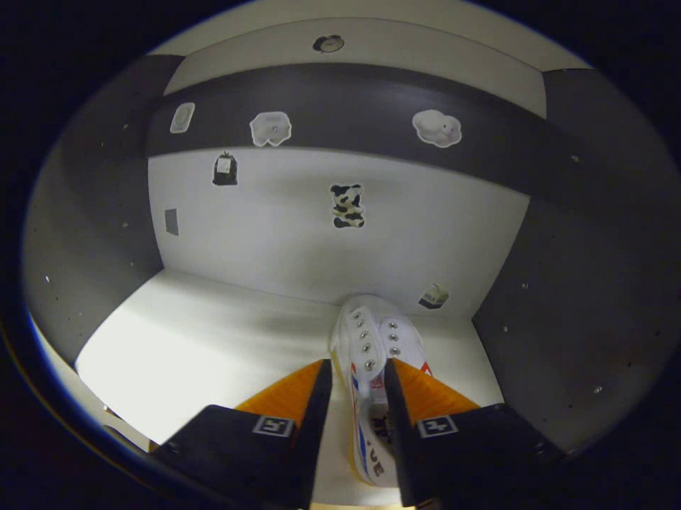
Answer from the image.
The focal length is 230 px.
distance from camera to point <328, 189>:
21.4 cm
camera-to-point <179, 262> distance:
27.9 cm
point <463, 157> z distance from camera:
17.9 cm
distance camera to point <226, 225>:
24.4 cm
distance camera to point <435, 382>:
9.8 cm
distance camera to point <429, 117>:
16.5 cm
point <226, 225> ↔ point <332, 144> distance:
15.7 cm
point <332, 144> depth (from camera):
19.1 cm
